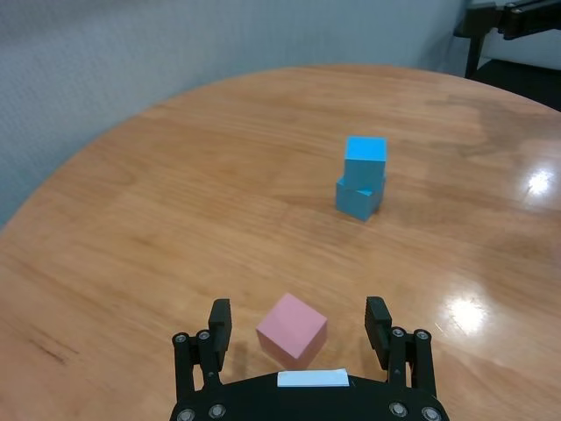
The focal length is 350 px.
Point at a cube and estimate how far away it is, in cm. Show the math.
Position in the image: (366, 153)
Edges: (363, 189), (366, 137)
Size in pixels = sqrt((366 - 363)**2 + (189 - 137)**2) = 52 px
True size ~ 4.0 cm
Depth = focal length * true size / size in pixels = 350 * 4.0 / 52 = 26.9 cm
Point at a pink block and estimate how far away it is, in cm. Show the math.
Position in the image: (293, 331)
Edges: (268, 313), (317, 352)
Size in pixels = sqrt((317 - 268)**2 + (352 - 313)**2) = 63 px
True size ~ 3.8 cm
Depth = focal length * true size / size in pixels = 350 * 3.8 / 63 = 21.1 cm
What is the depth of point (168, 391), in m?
0.207
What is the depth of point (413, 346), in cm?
13.8
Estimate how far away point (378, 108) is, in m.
0.413
